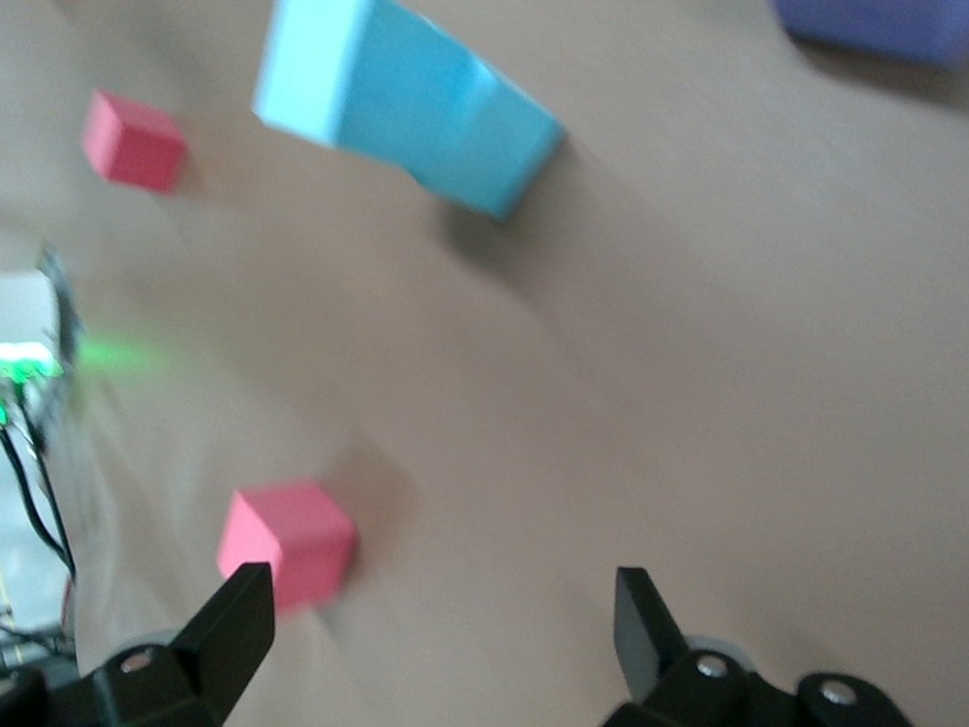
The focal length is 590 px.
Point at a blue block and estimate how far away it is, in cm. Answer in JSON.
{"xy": [361, 76], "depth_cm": 22.7}
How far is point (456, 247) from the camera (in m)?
0.35
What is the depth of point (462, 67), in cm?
25.9
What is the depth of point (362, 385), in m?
0.40
